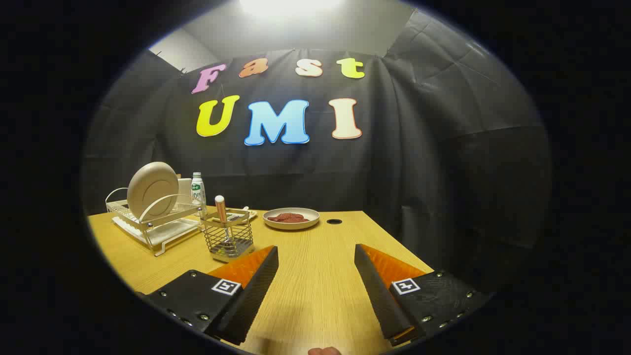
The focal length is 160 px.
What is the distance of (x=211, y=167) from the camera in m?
0.770

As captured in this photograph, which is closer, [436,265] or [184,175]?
[436,265]

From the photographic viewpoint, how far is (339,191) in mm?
836

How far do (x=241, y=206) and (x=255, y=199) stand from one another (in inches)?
3.61

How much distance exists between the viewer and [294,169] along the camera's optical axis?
82.0cm

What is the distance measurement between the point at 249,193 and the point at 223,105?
0.662 metres

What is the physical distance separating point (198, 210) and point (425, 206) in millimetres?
901

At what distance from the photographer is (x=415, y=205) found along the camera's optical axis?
2.260ft

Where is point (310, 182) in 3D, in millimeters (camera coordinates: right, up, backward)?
(-48, 10, -828)

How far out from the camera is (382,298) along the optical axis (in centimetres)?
6.4

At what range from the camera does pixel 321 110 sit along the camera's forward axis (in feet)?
2.695

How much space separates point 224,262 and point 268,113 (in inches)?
33.28

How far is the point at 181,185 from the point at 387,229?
1055 mm

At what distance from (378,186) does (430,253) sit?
49.8 centimetres

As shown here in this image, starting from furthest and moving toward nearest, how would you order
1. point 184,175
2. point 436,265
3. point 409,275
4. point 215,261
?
1. point 184,175
2. point 436,265
3. point 215,261
4. point 409,275

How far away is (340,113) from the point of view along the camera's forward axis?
0.821 m

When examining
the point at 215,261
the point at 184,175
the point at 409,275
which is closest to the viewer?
the point at 409,275

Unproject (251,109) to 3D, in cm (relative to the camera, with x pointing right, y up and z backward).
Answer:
(-39.4, 49.5, -78.3)

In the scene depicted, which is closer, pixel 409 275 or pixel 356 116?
pixel 409 275

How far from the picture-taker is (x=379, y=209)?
2.692 ft

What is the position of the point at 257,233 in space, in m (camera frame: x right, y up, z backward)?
(-0.181, -0.165, -0.423)

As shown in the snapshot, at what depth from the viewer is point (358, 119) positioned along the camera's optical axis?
828mm

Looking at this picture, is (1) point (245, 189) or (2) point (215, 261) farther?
(1) point (245, 189)
